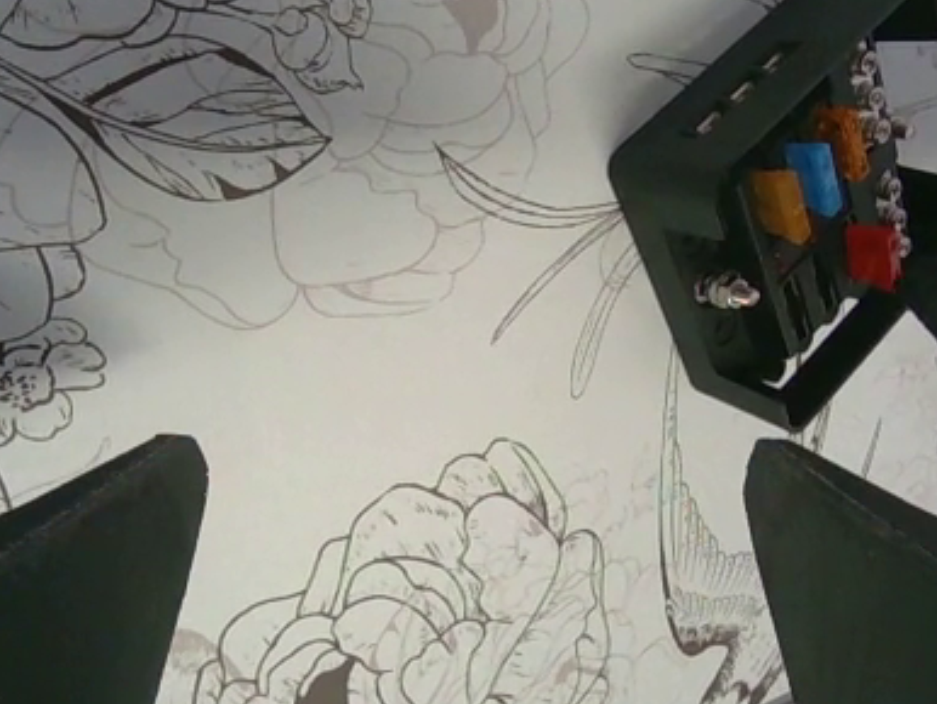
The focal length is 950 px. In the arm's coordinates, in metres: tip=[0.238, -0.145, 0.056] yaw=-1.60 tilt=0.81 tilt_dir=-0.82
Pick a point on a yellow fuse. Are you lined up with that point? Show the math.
Yellow fuse: at (778, 190)
Going straight down, the gripper lands at: (291, 360)
Gap right in the image ≈ 0.109 m
Gap up in the image ≈ 0.026 m
Image right, in the arm's axes = (cos(yaw), sin(yaw)) = (cos(-1.60), sin(-1.60)) = (-0.029, -1.000)
Image up, in the arm's axes = (-sin(yaw), cos(yaw)) = (1.000, -0.029)
Move = gap right × image right + gap up × image up = 0.109 × (-0.029, -1.000) + 0.026 × (1.000, -0.029) = (0.023, -0.110) m
Target = tip + move = (0.238, -0.145) + (0.023, -0.110) = (0.261, -0.255) m
Distance to move = √(0.023² + (-0.110)²) = 0.112 m
Lined up (within 0.02 m)? 0.112 ≥ 0.02, so no
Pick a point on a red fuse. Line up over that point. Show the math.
Red fuse: at (875, 263)
Going straight down, the gripper lands at: (291, 360)
Gap right in the image ≈ 0.145 m
Gap up in the image ≈ 0.004 m
Image right, in the arm's axes = (cos(yaw), sin(yaw)) = (cos(-1.60), sin(-1.60)) = (-0.029, -1.000)
Image up, in the arm's axes = (-sin(yaw), cos(yaw)) = (1.000, -0.029)
Move = gap right × image right + gap up × image up = 0.145 × (-0.029, -1.000) + 0.004 × (1.000, -0.029) = (0.000, -0.145) m
Target = tip + move = (0.238, -0.145) + (0.000, -0.145) = (0.238, -0.290) m
Distance to move = √(0.000² + (-0.145)²) = 0.145 m
Lined up before moving (within 0.02 m)? 0.145 ≥ 0.02, so no
